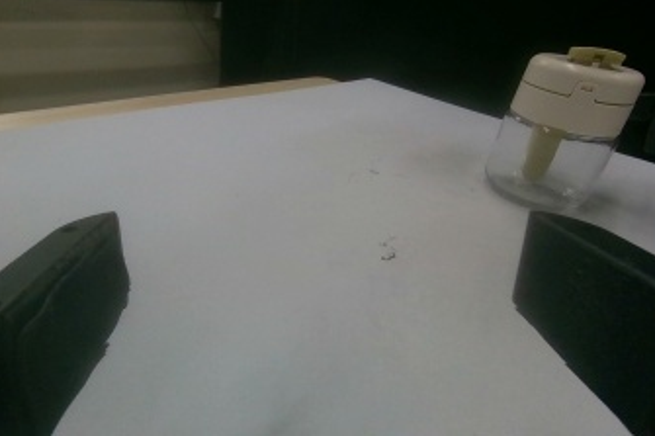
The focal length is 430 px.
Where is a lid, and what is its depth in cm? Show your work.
Pixel: (577, 90)
Endpoints: (567, 130), (590, 47)
Apparent size = √((590 − 567)² + (130 − 47)²) = 86 px
True size ≈ 6.6 cm
Depth = focal length × true size / apparent size = 430 × 6.6 / 86 = 33.0 cm
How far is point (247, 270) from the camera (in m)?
0.239
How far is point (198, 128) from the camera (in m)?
0.415
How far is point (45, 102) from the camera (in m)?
1.572
